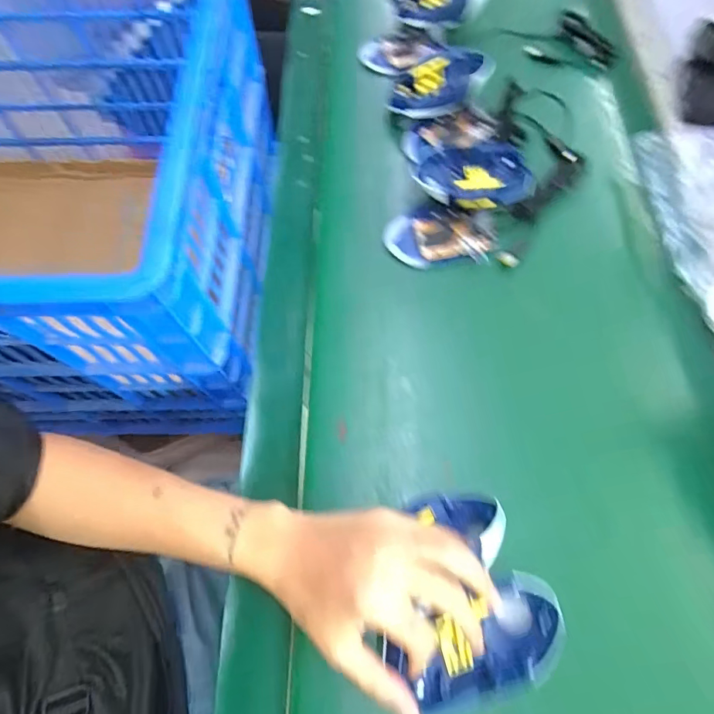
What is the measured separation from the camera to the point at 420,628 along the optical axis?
262mm

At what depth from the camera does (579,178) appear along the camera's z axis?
46.6cm

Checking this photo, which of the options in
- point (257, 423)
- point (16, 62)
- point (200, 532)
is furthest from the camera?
point (16, 62)

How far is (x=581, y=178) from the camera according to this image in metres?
0.466

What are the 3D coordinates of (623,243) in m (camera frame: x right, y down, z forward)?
(0.301, -0.129, 0.495)

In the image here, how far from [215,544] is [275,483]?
0.069 meters

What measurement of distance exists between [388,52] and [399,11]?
7.5 centimetres

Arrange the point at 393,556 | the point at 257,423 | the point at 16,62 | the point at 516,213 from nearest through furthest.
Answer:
the point at 393,556, the point at 257,423, the point at 516,213, the point at 16,62

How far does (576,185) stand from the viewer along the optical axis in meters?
0.470

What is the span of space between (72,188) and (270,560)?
0.793 metres

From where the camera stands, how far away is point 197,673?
1.206 feet

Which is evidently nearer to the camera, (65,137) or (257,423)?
(257,423)

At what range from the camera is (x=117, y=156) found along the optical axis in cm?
71.1

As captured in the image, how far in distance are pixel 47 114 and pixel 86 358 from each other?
1.574ft

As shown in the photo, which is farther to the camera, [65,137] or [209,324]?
[65,137]

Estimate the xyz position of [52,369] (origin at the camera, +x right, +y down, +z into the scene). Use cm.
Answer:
(-29.6, 1.2, 42.5)

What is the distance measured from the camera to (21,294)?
288 millimetres

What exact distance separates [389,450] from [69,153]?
727 millimetres

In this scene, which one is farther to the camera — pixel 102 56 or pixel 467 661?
pixel 102 56

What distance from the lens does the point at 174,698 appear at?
348 millimetres

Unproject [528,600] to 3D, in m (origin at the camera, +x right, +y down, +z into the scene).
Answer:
(0.122, 0.174, 0.313)

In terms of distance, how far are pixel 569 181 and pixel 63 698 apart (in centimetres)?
62.1

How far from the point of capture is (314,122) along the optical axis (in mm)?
514
